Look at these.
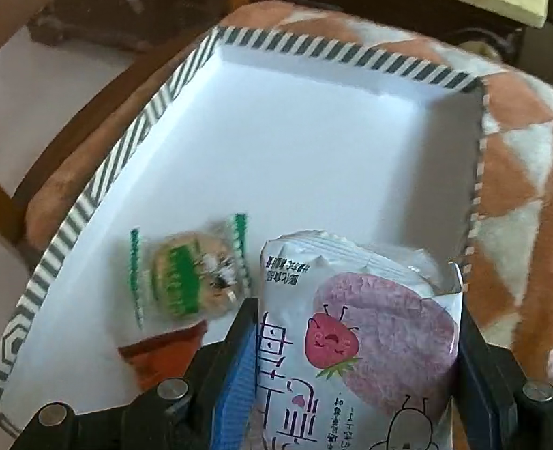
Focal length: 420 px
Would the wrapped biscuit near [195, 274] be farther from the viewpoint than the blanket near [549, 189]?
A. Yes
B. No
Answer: B.
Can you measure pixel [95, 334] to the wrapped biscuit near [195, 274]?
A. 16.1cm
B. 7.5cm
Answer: B.
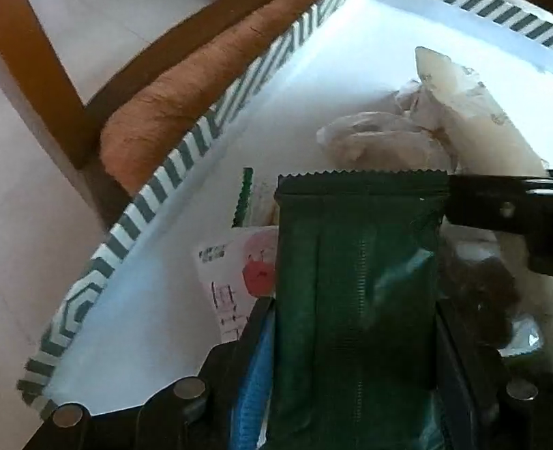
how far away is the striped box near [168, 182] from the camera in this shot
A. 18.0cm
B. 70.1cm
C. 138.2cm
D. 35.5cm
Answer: A.
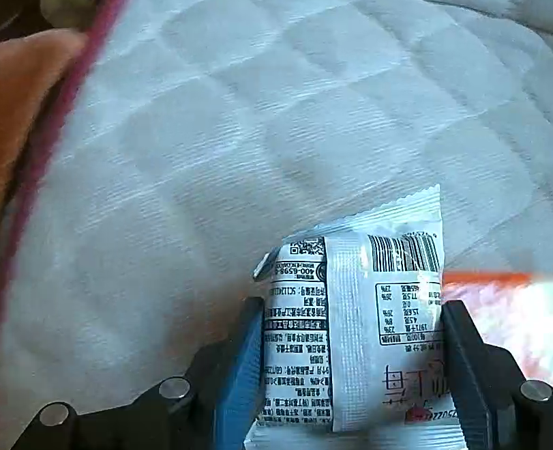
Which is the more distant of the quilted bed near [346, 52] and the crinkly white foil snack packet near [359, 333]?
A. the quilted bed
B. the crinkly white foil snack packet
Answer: A.
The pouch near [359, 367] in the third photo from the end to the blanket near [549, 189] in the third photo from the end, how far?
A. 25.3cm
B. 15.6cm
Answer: A.
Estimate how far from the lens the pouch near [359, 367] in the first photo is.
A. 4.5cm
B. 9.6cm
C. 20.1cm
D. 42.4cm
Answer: B.
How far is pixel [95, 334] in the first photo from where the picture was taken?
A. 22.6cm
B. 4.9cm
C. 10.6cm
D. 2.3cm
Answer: A.
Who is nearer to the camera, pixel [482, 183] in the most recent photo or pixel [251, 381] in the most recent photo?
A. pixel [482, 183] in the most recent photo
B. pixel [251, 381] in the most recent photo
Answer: B.
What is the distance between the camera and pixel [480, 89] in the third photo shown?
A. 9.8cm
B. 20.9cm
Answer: B.
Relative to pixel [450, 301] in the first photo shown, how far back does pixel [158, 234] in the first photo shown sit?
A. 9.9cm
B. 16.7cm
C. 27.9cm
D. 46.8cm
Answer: B.
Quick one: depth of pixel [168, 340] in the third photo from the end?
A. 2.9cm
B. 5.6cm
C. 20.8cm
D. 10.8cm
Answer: C.
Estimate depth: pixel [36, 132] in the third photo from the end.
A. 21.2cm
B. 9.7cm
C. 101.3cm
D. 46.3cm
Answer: C.
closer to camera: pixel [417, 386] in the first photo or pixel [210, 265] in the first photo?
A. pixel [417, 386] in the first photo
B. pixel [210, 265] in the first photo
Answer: A.
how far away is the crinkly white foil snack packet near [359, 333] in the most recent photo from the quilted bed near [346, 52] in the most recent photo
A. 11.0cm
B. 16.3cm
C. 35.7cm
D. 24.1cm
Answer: B.
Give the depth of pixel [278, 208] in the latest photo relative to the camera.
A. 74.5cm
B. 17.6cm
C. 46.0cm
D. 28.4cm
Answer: B.
